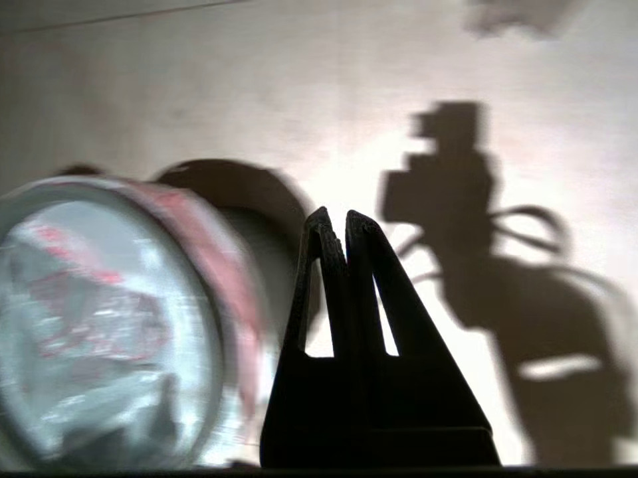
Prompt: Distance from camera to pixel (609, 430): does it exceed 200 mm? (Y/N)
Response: Y.

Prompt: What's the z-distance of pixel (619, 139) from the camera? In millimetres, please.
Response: 454 mm.

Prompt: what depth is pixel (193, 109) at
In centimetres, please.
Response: 60.1 cm.

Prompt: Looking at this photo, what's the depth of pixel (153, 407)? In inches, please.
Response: 14.3 in.

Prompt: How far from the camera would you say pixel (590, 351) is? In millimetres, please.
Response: 483 mm.

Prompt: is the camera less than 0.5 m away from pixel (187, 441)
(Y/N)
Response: Y.

